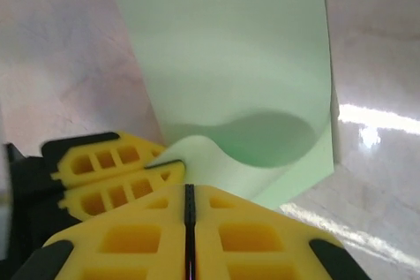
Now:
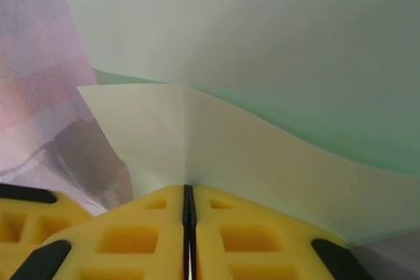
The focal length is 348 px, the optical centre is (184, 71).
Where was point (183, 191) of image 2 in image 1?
on the gripper
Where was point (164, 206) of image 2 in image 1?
on the gripper
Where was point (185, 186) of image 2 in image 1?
on the gripper
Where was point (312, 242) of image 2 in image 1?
on the gripper
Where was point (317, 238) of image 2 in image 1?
on the gripper
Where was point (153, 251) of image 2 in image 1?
on the gripper
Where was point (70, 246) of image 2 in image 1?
on the gripper
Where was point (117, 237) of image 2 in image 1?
on the gripper
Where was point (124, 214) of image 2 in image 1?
on the gripper
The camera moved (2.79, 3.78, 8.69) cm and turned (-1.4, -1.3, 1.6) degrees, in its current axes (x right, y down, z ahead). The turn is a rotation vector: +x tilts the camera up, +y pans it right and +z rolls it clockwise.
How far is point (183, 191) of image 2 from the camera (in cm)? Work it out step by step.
Match in image 1: it moves with the camera, so can't triangulate
Depth ~ 8.4 cm
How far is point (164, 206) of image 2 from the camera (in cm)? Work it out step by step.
Match in image 1: it moves with the camera, so can't triangulate
Depth ~ 7.9 cm
